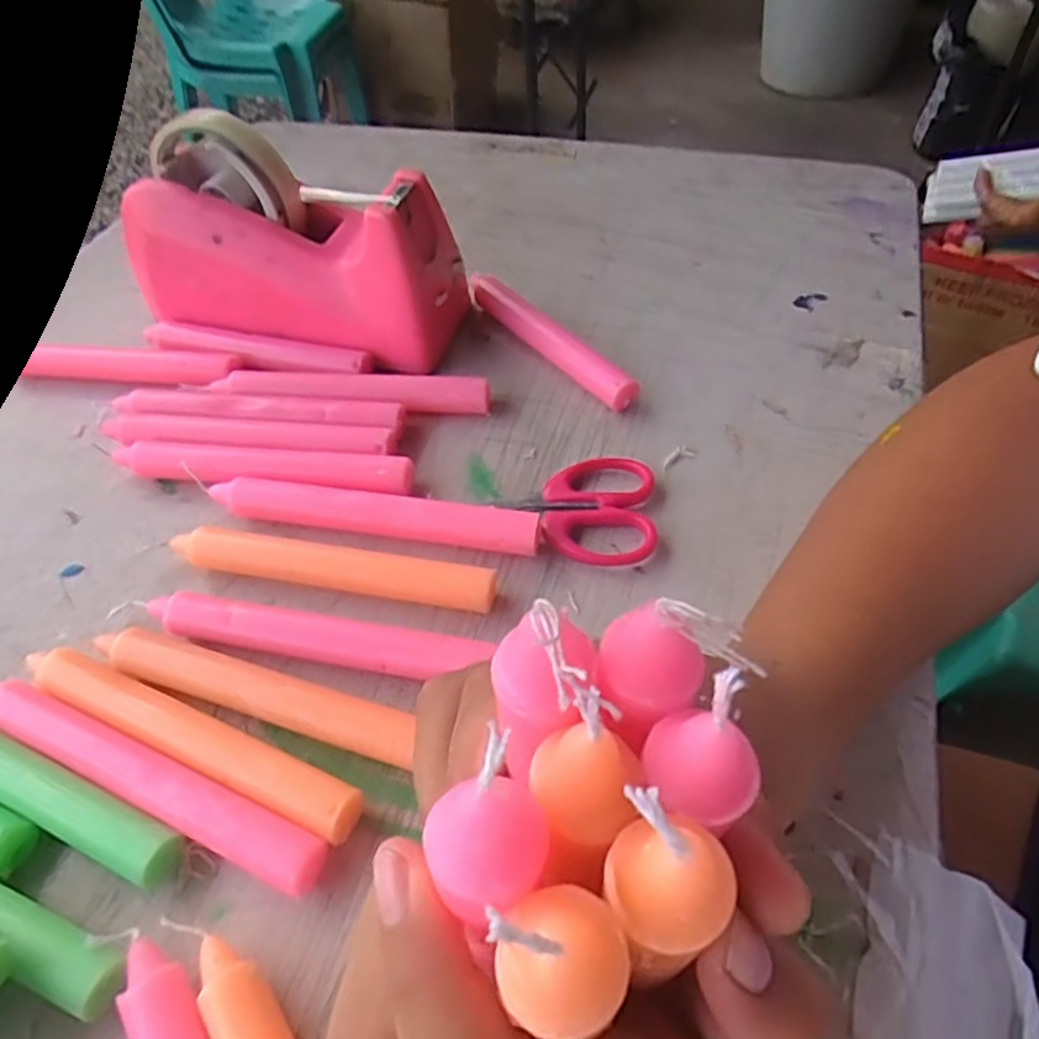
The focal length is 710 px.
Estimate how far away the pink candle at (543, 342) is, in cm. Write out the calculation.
Endpoints: (468, 277), (633, 402)
True span ≈ 12.0 cm
Span in the image = √((633 − 468)² + (402 − 277)²) = 207 px
Depth = focal length × true span ÷ span in the image = 710 × 12.0 ÷ 207 = 41.2 cm
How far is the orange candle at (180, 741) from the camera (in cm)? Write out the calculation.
Endpoints: (36, 652), (357, 824)
True span ≈ 14.1 cm
Span in the image = √((357 − 36)² + (824 − 652)²) = 364 px
Depth = focal length × true span ÷ span in the image = 710 × 14.1 ÷ 364 = 27.5 cm
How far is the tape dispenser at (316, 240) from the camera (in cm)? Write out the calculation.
Endpoints: (120, 208), (467, 282)
True span ≈ 20.1 cm
Span in the image = √((467 − 120)² + (282 − 208)²) = 355 px
Depth = focal length × true span ÷ span in the image = 710 × 20.1 ÷ 355 = 40.2 cm
